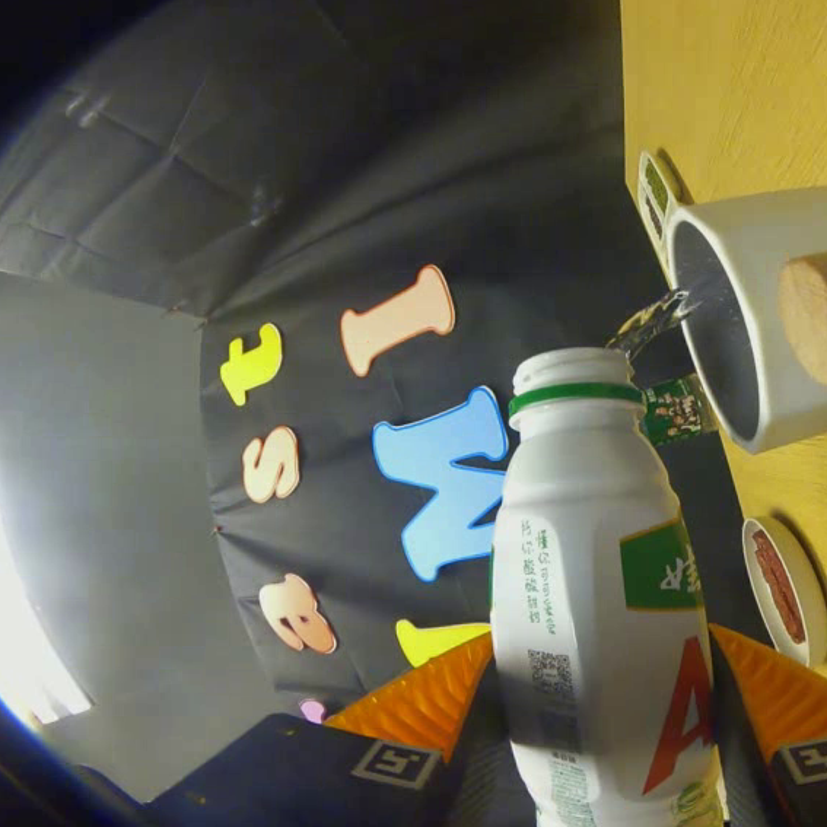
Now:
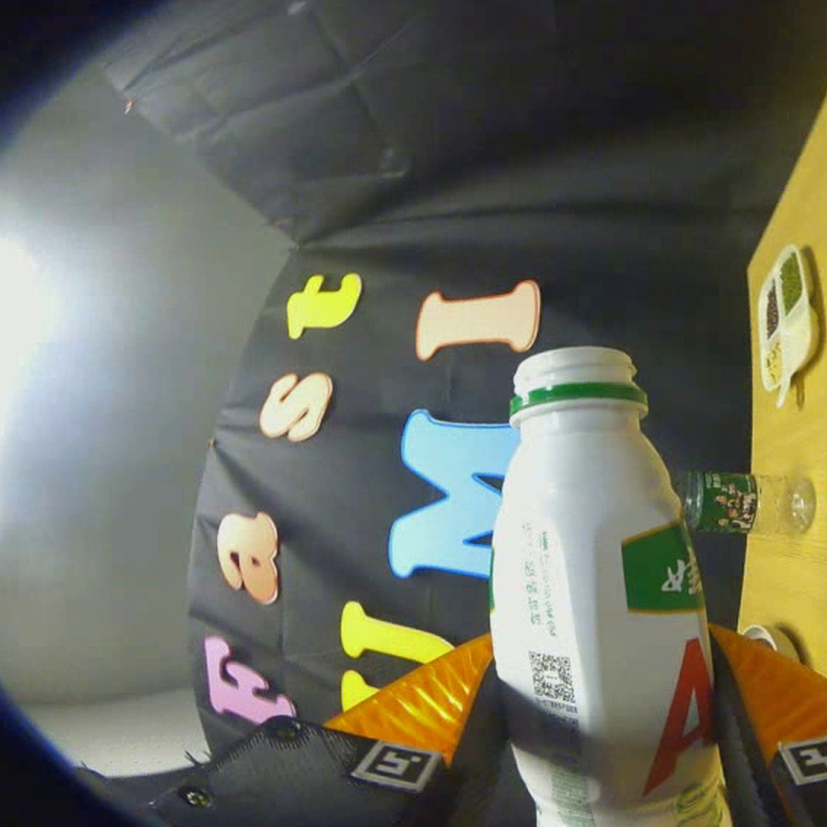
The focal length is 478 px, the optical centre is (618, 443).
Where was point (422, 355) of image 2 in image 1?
[360, 372]
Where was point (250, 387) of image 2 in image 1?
[224, 467]
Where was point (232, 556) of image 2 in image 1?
[283, 622]
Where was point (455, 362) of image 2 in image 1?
[392, 366]
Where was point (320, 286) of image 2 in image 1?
[242, 348]
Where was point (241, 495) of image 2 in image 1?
[263, 565]
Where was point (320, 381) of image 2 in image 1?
[282, 434]
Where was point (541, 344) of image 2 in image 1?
[463, 324]
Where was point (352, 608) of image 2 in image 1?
[402, 626]
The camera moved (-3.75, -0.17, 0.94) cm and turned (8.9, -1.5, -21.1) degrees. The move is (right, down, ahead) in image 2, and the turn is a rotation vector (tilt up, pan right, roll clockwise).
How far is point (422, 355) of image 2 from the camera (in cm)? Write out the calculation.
Same point in image 1: (360, 372)
Lens distortion: too large to triangulate
Estimated depth ≈ 90.6 cm
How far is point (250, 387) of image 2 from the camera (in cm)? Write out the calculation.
Same point in image 1: (224, 467)
Lens distortion: too large to triangulate
Estimated depth ≈ 95.3 cm
